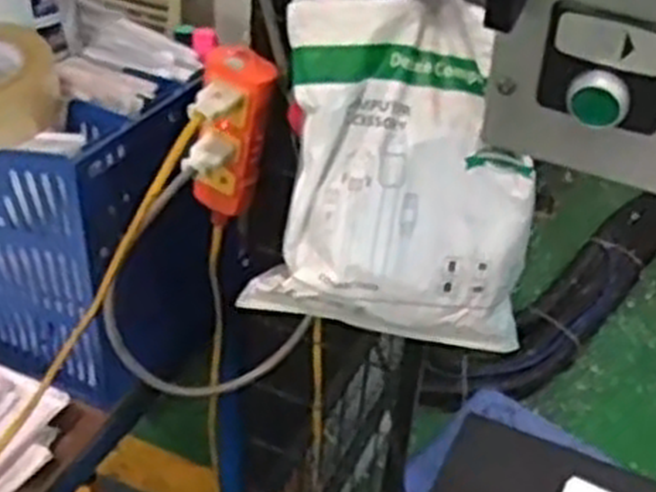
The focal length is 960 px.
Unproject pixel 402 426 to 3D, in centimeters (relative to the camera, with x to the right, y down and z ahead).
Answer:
(8.3, 20.2, 107.6)

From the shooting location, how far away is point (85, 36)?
3.391 feet

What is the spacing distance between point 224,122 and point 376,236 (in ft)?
0.676

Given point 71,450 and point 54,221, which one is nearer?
point 54,221

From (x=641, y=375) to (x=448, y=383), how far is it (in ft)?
1.908

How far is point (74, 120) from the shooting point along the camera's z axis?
3.037ft

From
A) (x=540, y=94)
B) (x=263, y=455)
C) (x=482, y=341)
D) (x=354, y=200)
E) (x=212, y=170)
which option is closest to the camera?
(x=540, y=94)

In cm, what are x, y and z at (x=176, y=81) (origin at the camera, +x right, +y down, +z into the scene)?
(-14.7, -16.0, 95.6)

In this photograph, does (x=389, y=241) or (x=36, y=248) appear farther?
(x=36, y=248)

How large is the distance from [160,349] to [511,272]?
0.487 metres

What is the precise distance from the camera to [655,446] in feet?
6.698

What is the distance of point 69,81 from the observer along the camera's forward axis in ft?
3.136

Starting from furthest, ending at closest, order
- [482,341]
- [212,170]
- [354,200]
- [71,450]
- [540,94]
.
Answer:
[71,450] > [212,170] > [482,341] > [354,200] > [540,94]

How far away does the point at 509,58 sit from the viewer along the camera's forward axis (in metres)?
0.460

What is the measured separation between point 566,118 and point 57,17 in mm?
647

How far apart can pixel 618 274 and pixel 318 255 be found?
182.1 cm

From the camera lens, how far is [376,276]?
28.63 inches

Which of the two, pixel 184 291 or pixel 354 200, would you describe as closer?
pixel 354 200

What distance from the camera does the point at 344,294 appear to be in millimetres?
732

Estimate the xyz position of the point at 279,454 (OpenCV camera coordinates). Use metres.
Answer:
(-0.059, 0.255, 1.181)

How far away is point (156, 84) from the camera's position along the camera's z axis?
953 millimetres

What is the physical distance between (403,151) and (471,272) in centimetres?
11.1

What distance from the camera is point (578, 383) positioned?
2196mm
